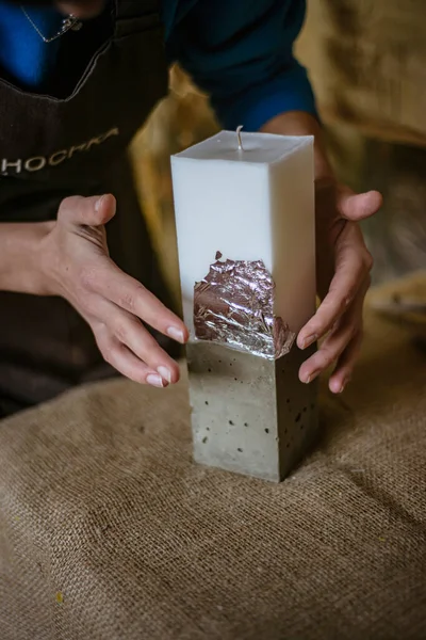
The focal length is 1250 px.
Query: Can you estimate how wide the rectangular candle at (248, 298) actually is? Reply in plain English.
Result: Approximately 9.0 cm.
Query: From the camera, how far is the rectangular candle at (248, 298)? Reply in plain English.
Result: Close to 86.4 cm.
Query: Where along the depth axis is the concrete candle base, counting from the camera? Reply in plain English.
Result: 90.1 cm, roughly.
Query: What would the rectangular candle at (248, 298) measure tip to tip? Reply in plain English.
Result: Approximately 23.7 cm.
